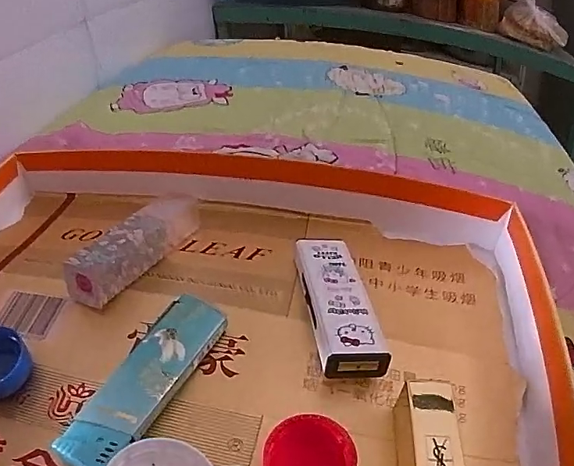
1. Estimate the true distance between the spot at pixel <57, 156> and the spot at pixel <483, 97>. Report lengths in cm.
46.6
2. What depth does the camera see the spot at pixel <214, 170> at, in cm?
26.6
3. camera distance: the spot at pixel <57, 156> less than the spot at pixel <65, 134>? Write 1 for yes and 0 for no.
1
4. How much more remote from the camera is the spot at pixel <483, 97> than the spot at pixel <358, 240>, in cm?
27.1
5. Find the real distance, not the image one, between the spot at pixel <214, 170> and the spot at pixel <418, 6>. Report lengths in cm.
87.9
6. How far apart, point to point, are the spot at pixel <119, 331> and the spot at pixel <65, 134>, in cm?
24.6
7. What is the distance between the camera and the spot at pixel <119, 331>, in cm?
18.7
